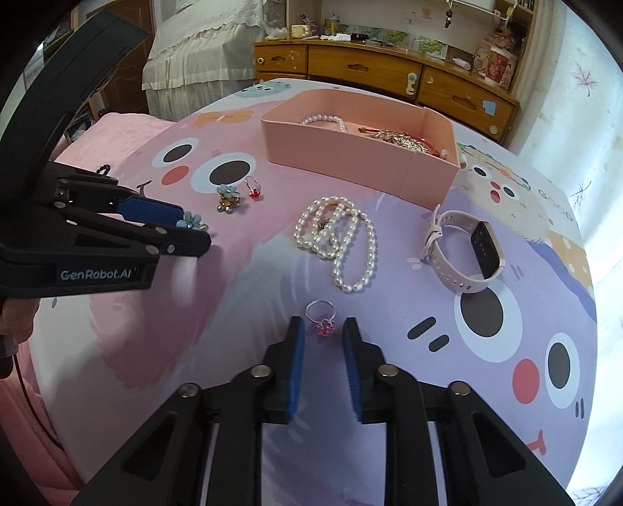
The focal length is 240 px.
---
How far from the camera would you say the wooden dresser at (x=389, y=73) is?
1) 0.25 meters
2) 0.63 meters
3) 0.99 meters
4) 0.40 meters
2)
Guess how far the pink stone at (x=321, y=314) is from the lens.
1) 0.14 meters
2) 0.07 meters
1)
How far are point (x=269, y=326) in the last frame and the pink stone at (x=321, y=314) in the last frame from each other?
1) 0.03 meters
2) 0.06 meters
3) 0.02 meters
1)
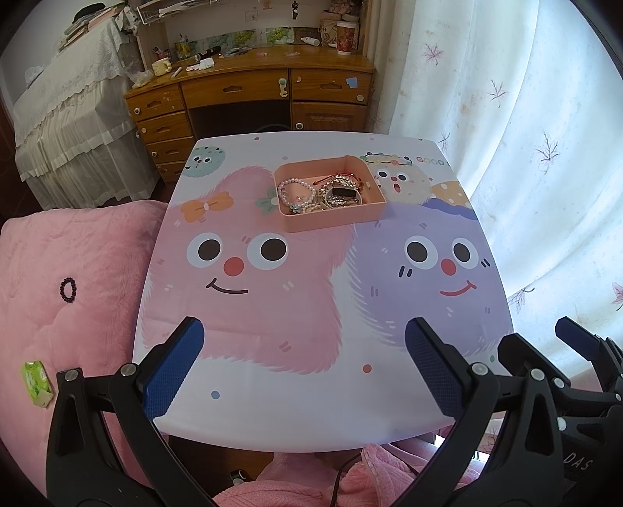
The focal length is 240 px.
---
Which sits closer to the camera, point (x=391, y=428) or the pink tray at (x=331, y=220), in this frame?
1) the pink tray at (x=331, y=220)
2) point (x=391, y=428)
2)
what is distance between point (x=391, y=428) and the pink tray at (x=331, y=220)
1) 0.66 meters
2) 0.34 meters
2)
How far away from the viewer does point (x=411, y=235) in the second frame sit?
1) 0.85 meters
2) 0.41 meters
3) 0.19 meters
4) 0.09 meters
2)
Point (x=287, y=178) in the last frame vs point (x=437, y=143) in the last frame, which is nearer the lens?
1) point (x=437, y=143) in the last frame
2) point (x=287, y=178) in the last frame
2)
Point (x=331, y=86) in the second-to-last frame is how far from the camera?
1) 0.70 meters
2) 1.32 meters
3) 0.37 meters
3)
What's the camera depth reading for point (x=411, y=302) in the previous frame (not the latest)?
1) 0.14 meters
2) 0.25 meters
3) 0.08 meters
1)
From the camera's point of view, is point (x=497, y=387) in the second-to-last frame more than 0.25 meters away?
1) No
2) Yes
1)
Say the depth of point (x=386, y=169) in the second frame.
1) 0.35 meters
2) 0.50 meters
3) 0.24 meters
2)
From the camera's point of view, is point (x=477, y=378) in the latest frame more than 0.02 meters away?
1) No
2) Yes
2)
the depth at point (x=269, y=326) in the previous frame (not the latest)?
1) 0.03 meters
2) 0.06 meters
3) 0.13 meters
3)
